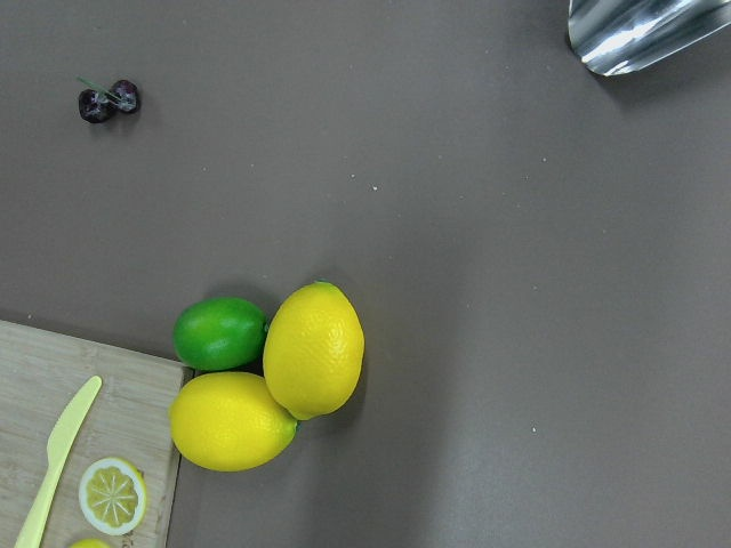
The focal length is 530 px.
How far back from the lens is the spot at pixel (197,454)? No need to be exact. 35 cm
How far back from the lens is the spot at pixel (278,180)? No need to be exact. 41 cm
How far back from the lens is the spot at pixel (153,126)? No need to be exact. 44 cm
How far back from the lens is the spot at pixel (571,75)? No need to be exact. 36 cm
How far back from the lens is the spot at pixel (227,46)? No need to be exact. 42 cm
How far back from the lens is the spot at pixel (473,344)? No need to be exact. 37 cm
